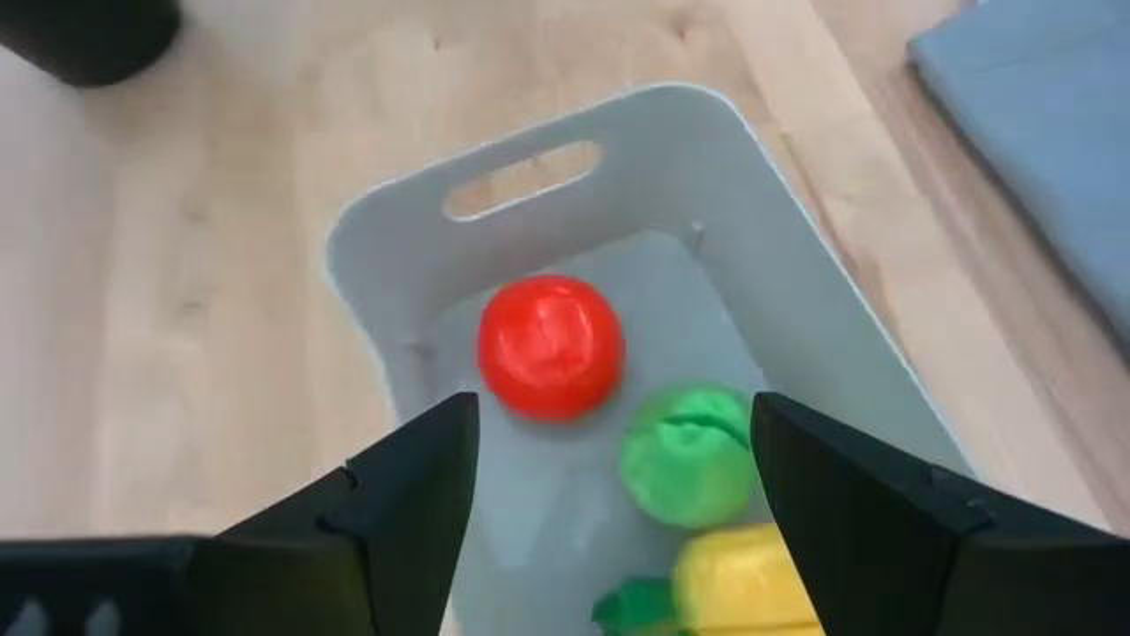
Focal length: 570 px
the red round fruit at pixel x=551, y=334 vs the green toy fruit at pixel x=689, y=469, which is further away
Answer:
The red round fruit is the farther one.
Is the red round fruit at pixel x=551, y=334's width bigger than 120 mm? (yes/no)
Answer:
No.
